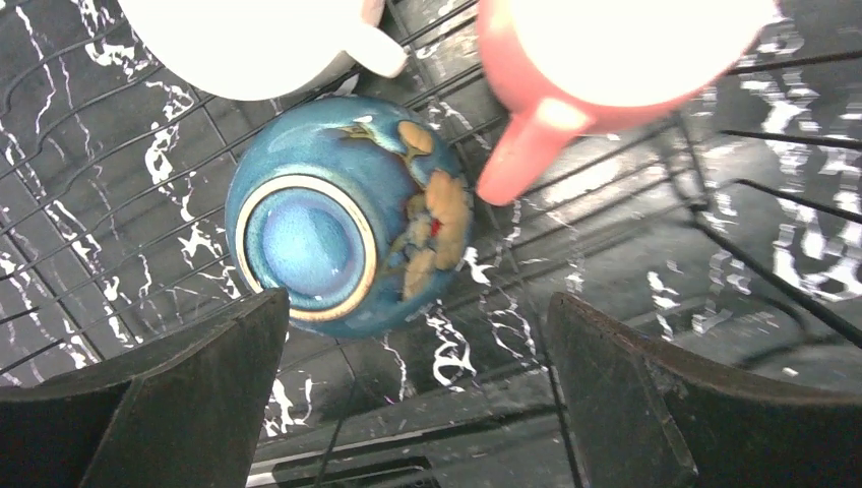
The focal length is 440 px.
**Question:** If a sheet slid horizontally across the camera's lens and covered the pink mug at <610, 61> before the white cup at <244, 41>, which side did it come in from, left or right?
**Answer:** right

**Question:** Scanning this image left to right, as in English, would you reach the pink mug at <610, 61> before or after the centre?
**Answer:** after

**Question:** Which side of the gripper, left or right, faces toward the white cup at <244, 41> in the camera image?
**Answer:** left

